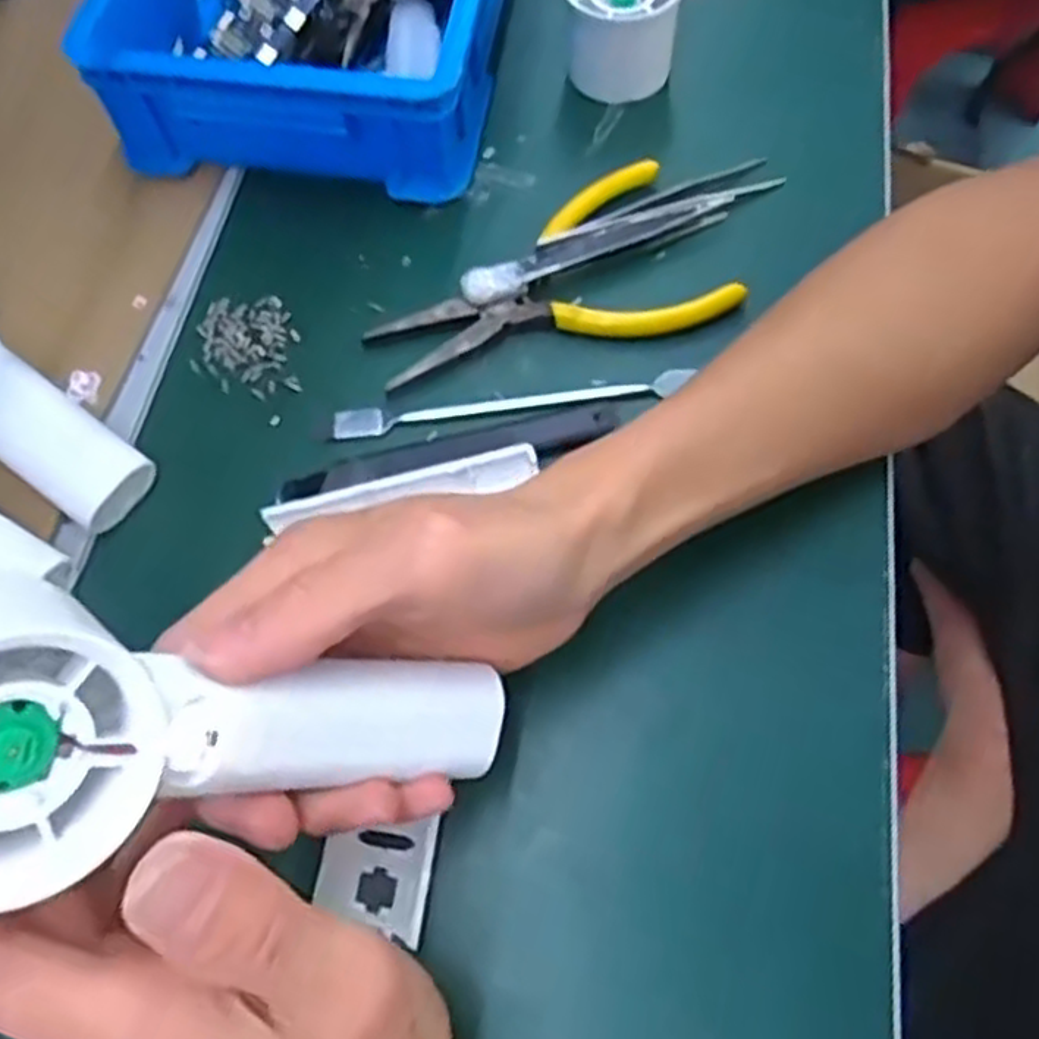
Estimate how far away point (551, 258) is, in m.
0.381
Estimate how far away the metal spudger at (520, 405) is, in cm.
37.7
